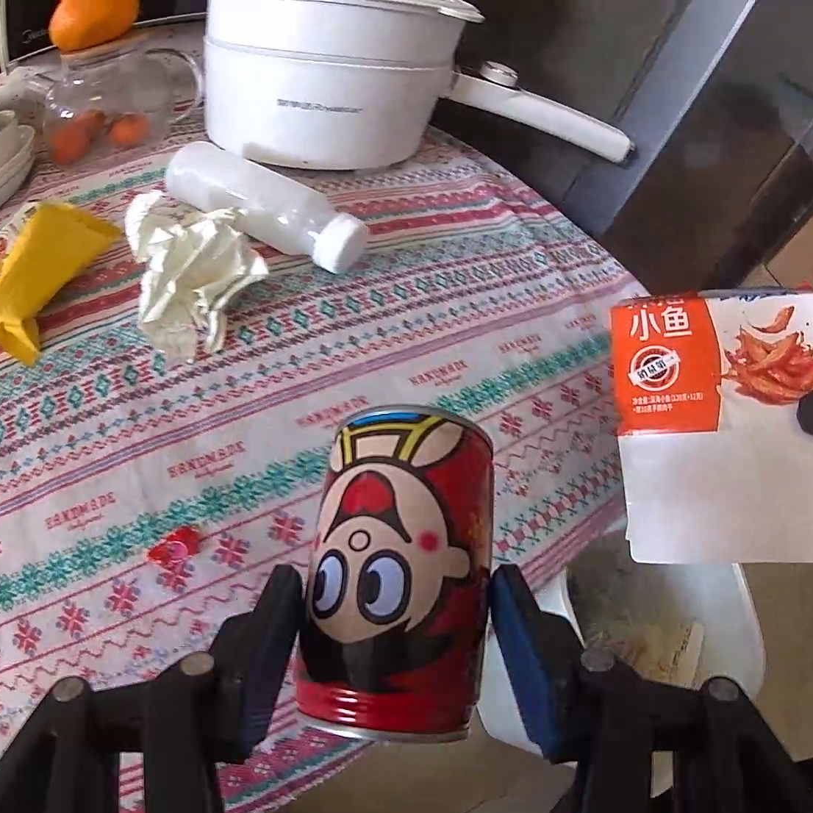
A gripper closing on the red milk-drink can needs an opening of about 0.04 m.
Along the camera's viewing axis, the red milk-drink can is 0.09 m out.
